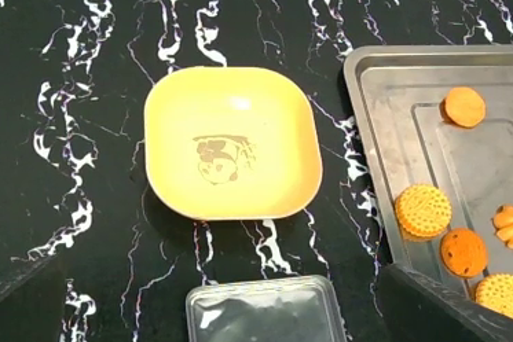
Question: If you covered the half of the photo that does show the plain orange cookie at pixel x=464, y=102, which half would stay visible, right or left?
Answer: left

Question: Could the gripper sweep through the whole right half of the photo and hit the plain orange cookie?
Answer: yes

